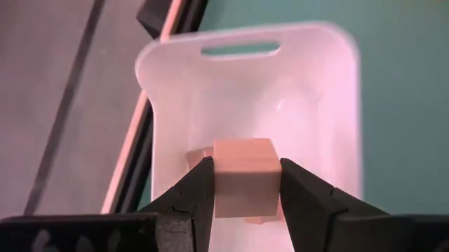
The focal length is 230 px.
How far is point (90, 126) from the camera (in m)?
1.295
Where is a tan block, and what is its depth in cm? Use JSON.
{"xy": [243, 177], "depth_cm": 10.0}
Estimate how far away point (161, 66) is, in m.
0.171
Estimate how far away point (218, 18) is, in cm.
23.1
